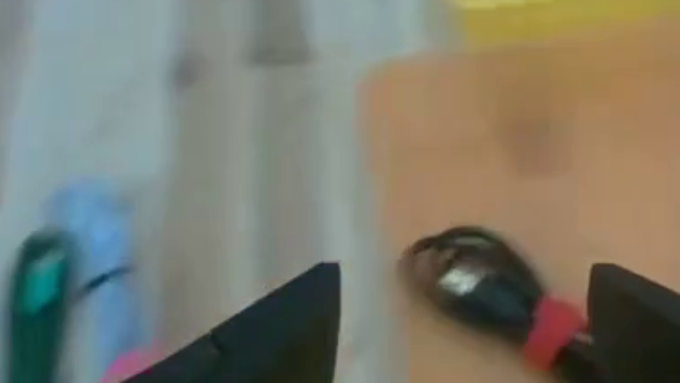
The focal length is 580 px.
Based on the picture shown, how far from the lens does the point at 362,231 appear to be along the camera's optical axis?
28.8 cm

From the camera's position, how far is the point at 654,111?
291mm

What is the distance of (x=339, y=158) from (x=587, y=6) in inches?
5.62

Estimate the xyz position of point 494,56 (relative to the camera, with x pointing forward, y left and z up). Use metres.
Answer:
(0.306, -0.084, 0.073)

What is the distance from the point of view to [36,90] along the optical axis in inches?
13.70

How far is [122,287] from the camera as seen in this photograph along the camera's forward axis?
28.1 cm

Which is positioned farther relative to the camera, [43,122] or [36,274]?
[43,122]

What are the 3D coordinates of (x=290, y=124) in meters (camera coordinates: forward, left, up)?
(0.317, 0.025, 0.036)

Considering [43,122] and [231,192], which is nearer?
[231,192]

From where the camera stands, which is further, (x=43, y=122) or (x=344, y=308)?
(x=43, y=122)

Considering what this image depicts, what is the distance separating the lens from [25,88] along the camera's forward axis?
1.146 feet

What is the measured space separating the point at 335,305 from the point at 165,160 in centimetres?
23.9

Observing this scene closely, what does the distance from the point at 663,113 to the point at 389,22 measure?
159 millimetres

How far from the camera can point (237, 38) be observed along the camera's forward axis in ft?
1.13

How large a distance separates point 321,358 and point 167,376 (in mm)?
31

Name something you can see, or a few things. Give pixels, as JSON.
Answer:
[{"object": "red band", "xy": [553, 333]}]

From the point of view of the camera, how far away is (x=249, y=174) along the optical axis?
0.31 m

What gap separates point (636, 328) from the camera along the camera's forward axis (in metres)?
0.08
